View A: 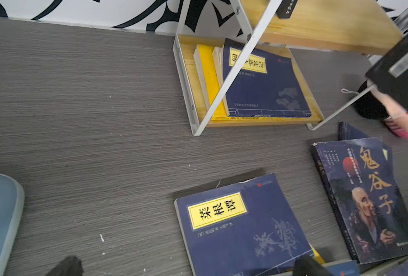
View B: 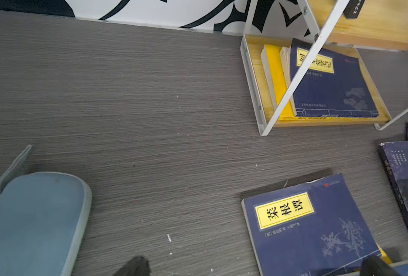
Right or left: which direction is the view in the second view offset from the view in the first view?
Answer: left
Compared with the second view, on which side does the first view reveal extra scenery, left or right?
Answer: right
